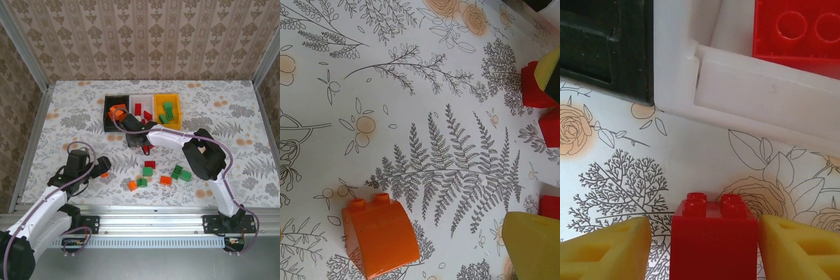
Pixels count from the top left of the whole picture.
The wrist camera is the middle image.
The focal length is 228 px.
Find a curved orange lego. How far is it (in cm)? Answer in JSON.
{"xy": [379, 236], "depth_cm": 11.7}
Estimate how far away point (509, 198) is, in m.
0.206
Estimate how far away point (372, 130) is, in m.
0.148
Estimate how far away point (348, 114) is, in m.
0.141
